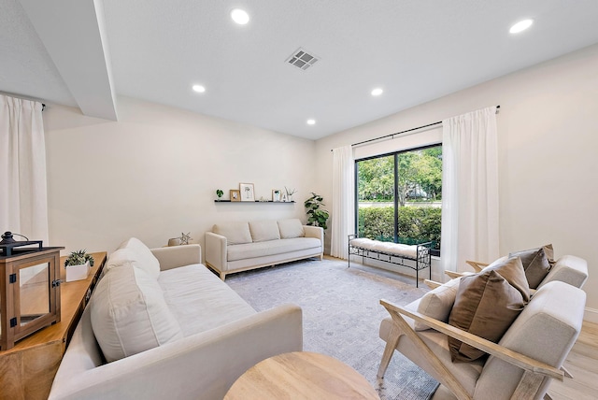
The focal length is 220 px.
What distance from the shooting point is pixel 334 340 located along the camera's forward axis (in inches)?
74.0

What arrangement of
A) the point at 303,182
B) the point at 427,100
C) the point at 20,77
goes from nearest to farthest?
the point at 20,77
the point at 427,100
the point at 303,182

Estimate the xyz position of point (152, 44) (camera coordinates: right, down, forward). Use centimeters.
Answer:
(-142, -151, 212)

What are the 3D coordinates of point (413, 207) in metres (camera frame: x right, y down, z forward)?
(1.97, 0.12, 3.76)

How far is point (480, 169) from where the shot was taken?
2805 millimetres

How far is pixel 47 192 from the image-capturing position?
8.89 feet

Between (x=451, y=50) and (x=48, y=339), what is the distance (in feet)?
11.7

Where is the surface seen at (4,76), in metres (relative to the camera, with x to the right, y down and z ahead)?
(-2.98, -1.25, 2.20)

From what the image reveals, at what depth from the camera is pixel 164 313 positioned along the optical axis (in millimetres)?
1061

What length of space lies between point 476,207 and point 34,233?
17.9 ft

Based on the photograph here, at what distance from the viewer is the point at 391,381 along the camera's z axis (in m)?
1.45

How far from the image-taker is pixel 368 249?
3.71m

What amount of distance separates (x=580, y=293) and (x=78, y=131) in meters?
4.88

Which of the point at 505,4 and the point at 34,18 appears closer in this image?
the point at 34,18

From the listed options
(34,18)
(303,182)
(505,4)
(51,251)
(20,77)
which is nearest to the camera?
(51,251)

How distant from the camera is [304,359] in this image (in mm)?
929

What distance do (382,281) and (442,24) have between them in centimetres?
308

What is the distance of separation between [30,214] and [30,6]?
95.4 inches

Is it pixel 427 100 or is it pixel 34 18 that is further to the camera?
pixel 427 100

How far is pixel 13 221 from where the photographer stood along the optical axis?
244cm

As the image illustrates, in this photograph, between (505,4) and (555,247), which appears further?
(555,247)

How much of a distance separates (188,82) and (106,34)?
0.93 metres

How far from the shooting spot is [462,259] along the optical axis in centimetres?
293
